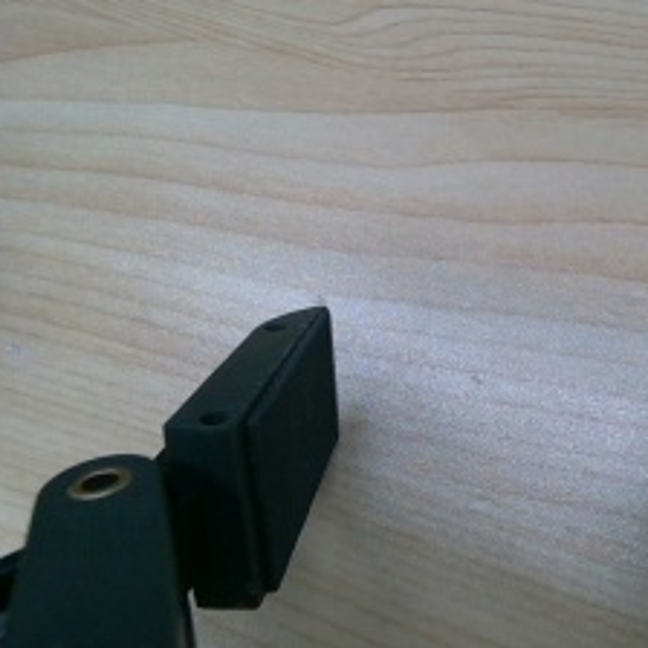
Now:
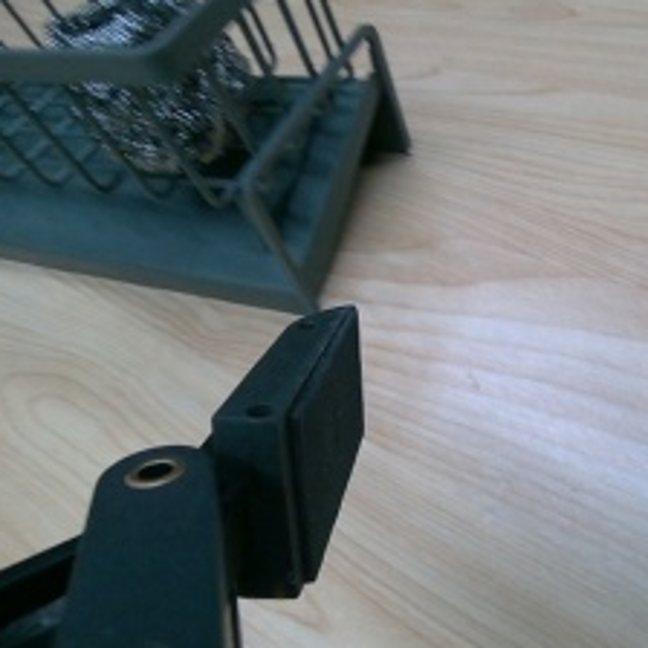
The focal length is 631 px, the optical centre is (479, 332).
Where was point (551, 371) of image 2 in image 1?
[123, 158]
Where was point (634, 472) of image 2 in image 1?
[231, 271]
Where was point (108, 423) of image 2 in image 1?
out of view
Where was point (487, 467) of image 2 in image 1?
[10, 293]
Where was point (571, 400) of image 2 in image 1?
[149, 191]
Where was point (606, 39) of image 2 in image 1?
out of view
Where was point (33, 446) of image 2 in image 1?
out of view
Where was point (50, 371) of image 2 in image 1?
out of view
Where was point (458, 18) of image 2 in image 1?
out of view
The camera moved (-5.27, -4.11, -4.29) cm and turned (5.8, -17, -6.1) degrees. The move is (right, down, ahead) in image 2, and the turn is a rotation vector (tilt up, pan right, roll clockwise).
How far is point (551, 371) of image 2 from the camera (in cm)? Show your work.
In image 1: (123, 158)
Lens distortion: small
With the camera's turn undone = (123, 158) rotated by (-5.8, 17, 6.1) degrees = (359, 217)
Parallax in x = 359 − 551 = -192 px
Pixels from centre = 359 − 479 = -120 px
Depth = (focal length × move right − pixels from centre × move ahead) ÷ parallax = (631 × (-5.27) − (-120) × (-4.29)) ÷ (-192) = (-3325.37 − 514.8) ÷ (-192) = -3840.17 ÷ (-192) = 20.0 cm
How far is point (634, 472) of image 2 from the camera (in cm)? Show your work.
In image 1: (231, 271)
Lens distortion: small
With the camera's turn undone = (231, 271) rotated by (-5.8, 17, 6.1) degrees = (434, 323)
Parallax in x = 434 − 634 = -200 px
Pixels from centre = 434 − 479 = -45 px
Depth = (focal length × move right − pixels from centre × move ahead) ÷ parallax = (631 × (-5.27) − (-45) × (-4.29)) ÷ (-200) = (-3325.37 − 193.05) ÷ (-200) = -3518.42 ÷ (-200) = 17.6 cm
